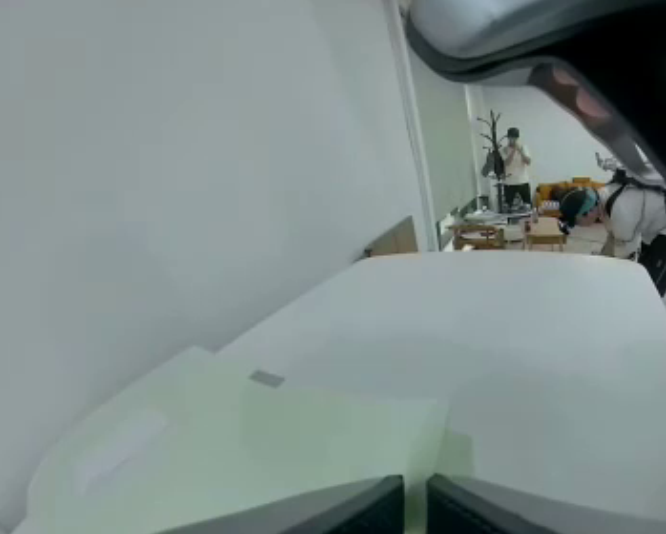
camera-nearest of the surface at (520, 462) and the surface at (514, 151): The surface at (520, 462)
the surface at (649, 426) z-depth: 4 inches
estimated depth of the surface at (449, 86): 134 inches
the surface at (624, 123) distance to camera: 2 inches
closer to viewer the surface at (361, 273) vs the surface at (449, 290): The surface at (449, 290)
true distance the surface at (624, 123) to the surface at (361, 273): 23 inches
